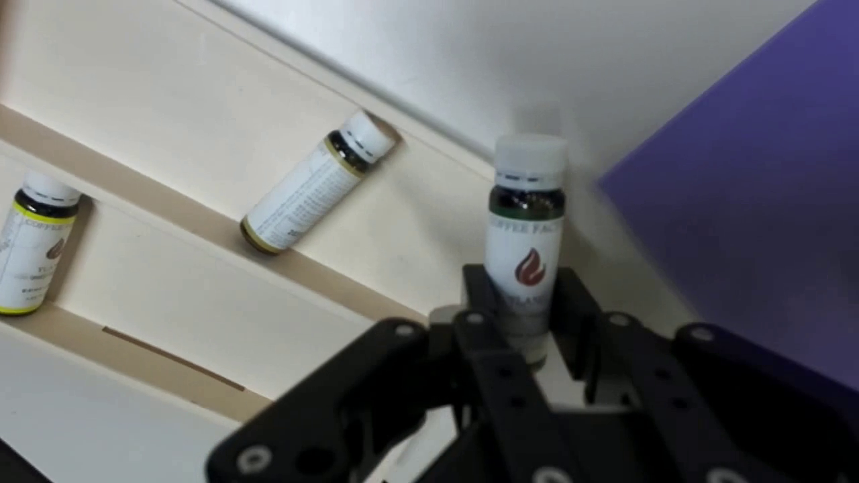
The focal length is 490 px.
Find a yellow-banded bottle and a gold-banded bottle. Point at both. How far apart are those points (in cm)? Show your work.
Yellow-banded bottle: at (33, 247), depth ≈ 22.5 cm
Gold-banded bottle: at (305, 184), depth ≈ 21.0 cm
Difference in the image plane ≈ 13.0 cm
Depth difference = 22.5 − 21.0 = 1.5 cm
Straight-line distance = √(difference in the image plane² + depth difference²) = √(13.0² + 1.5²) = 13.1 cm
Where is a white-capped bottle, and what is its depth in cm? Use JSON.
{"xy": [527, 247], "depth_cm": 15.0}
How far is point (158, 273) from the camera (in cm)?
25.0
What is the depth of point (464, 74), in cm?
21.6
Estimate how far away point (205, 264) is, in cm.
24.8
